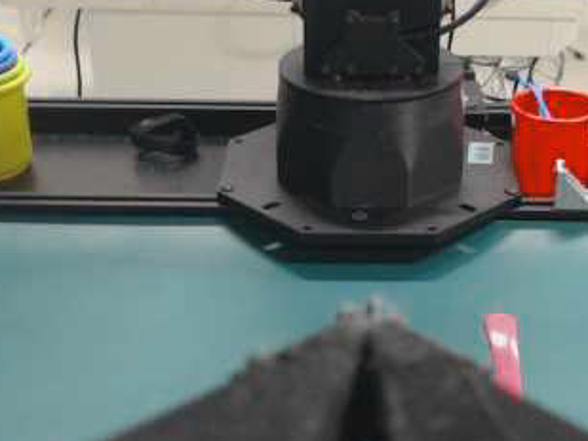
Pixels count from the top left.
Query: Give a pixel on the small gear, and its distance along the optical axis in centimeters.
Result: I can't find the small gear in this picture.
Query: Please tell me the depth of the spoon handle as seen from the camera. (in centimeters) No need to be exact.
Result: 67 cm.
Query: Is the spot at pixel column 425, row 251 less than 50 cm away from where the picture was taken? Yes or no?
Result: No.
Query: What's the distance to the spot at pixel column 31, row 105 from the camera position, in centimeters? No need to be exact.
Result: 97 cm.
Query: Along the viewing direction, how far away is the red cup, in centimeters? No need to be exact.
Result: 86 cm.
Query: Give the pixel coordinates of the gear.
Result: I don't see any gear in this image.
